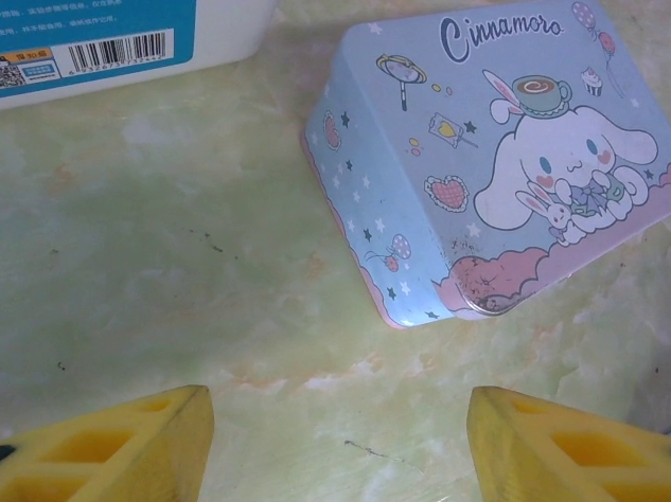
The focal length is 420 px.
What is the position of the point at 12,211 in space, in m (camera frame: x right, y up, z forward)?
(-0.138, 0.017, 0.176)

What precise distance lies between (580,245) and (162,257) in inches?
7.28

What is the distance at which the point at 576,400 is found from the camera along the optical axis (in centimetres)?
24.6

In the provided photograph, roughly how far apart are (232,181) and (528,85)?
15.0 centimetres

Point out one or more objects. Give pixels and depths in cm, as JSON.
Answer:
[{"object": "pale blue cartoon tin", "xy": [494, 156], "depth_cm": 17.4}]

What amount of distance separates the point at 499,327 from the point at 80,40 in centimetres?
24.7

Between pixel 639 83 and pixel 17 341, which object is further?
pixel 639 83

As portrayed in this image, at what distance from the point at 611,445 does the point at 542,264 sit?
0.11 meters

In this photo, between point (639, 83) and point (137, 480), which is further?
point (639, 83)

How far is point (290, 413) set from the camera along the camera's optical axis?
0.19 m

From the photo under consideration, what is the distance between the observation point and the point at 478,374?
0.23m

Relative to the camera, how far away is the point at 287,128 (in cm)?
23.2

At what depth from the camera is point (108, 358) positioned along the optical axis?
0.17 meters

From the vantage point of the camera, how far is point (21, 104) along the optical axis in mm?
180

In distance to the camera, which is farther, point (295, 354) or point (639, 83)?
point (639, 83)

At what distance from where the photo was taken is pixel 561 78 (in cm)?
20.3

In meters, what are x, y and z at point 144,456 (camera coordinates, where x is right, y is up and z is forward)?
(-0.029, -0.032, 0.064)

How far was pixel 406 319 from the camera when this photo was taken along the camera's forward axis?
20.0 cm
